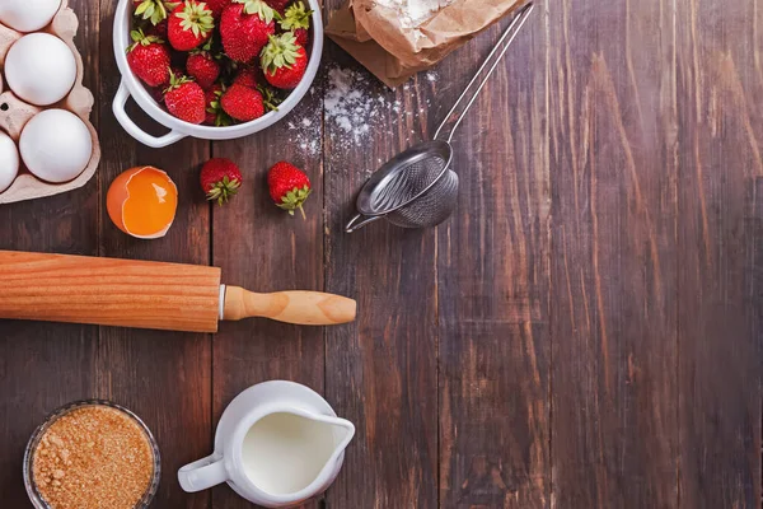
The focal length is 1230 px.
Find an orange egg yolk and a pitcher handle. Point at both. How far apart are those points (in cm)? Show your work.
Orange egg yolk: at (149, 202), depth ≈ 74.4 cm
Pitcher handle: at (202, 475), depth ≈ 70.1 cm
Offset across the image ≈ 16.2 cm
Depth offset = 74.4 - 70.1 = 4.3 cm
Total distance = √(offset across the image² + depth offset²) = √(16.2² + 4.3²) = 16.8 cm
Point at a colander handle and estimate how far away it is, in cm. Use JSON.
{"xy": [135, 127], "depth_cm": 72.5}
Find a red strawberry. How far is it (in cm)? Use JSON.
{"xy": [289, 187], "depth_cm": 75.8}
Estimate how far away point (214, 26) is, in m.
0.712
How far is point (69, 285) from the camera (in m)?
0.725
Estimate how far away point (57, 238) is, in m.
0.766
